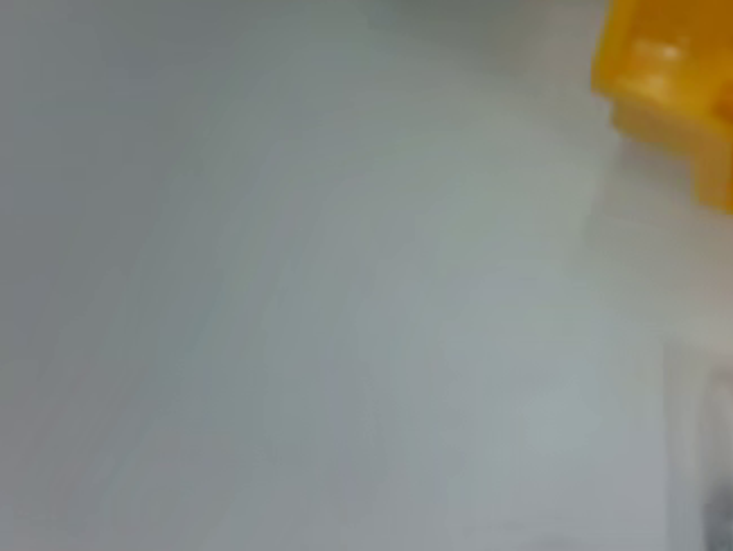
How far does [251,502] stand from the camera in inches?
8.06

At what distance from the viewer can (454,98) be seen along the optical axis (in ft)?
0.70

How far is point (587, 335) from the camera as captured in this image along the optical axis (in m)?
0.20

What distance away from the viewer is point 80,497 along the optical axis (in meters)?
0.21

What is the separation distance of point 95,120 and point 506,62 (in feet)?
0.21

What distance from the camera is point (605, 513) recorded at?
199 millimetres

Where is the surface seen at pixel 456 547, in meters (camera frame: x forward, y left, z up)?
(0.200, -0.013, -0.039)

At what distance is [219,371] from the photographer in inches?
8.23

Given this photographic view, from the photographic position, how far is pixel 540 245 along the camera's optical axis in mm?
207

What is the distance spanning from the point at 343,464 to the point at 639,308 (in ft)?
0.16

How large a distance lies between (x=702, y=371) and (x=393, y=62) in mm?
68

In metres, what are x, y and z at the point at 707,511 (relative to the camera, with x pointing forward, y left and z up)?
(0.197, -0.049, -0.034)

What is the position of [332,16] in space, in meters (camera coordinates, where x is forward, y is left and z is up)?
(0.218, 0.006, 0.041)

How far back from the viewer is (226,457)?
20.6 centimetres

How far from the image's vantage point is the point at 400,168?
212 mm

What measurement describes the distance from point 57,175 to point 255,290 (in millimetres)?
37

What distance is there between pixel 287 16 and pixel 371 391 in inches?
2.43
